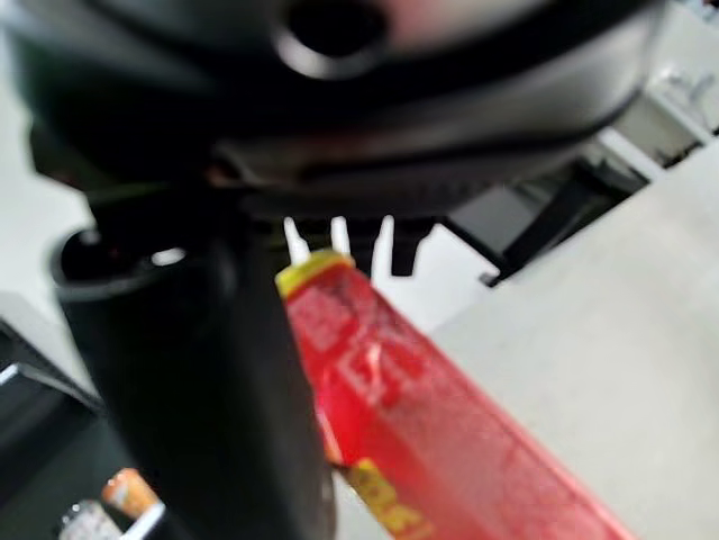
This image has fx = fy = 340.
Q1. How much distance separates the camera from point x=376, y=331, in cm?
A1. 12.5

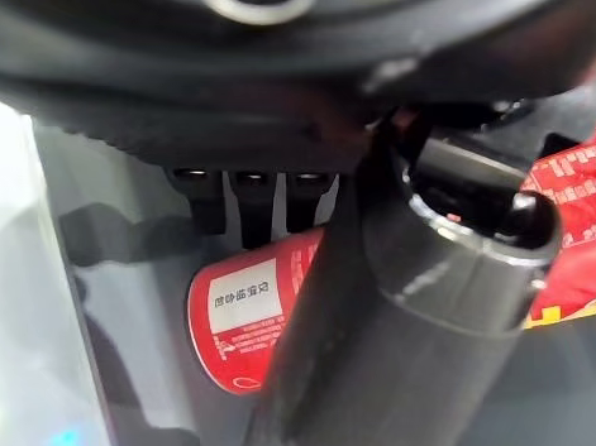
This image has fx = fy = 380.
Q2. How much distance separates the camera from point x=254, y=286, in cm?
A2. 15.6

